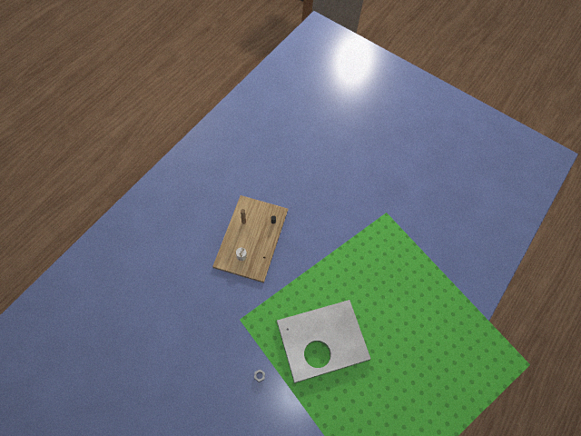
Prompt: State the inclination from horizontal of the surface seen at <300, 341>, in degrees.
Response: 1 degree

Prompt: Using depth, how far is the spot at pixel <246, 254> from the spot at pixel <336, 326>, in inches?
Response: 9.1in

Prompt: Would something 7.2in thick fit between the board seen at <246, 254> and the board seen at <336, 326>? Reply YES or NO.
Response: NO

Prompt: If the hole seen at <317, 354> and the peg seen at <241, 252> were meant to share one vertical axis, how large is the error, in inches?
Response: 9.8in

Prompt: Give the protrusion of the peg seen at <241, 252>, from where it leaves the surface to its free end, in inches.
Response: 0.8in

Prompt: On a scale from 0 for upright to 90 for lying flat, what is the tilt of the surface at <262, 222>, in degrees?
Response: 90 degrees

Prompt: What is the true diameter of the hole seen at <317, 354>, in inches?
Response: 2.0in

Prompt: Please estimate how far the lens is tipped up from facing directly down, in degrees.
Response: 26 degrees

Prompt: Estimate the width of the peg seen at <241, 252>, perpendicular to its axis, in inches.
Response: 0.8in

